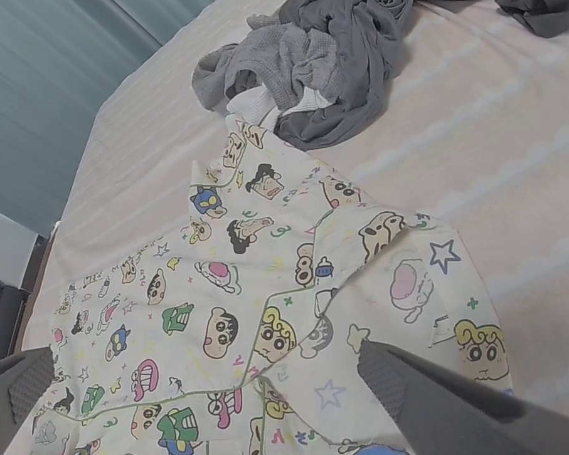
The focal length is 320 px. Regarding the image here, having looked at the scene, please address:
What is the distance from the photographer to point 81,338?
1.459 feet

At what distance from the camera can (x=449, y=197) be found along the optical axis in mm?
273

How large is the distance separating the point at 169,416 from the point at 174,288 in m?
0.154

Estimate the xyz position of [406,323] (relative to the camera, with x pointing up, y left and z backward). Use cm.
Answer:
(-7.0, -9.2, -24.2)

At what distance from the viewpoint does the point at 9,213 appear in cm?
175.1

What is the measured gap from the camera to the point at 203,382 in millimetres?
301

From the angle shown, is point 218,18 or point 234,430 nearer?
point 234,430

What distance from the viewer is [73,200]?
2.643ft

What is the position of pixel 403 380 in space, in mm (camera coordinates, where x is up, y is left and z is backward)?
(-38, -31, -80)

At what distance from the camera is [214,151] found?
500mm

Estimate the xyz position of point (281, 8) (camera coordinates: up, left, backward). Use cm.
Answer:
(29.4, -1.0, -38.9)

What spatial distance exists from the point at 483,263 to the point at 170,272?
13.48 inches

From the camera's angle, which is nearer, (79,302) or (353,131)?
(353,131)

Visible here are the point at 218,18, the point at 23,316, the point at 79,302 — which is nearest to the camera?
the point at 79,302

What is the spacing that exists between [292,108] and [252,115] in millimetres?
52

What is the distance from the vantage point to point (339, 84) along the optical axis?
0.344 metres

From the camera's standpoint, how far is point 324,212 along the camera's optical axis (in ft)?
1.030

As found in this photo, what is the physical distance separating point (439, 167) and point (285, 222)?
154 mm

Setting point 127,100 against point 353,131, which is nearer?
point 353,131

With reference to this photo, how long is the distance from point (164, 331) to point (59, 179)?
186.3cm

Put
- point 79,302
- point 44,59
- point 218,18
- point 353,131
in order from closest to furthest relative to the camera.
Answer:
point 353,131 < point 79,302 < point 218,18 < point 44,59

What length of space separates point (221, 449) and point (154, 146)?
581mm

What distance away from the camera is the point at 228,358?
1.003ft
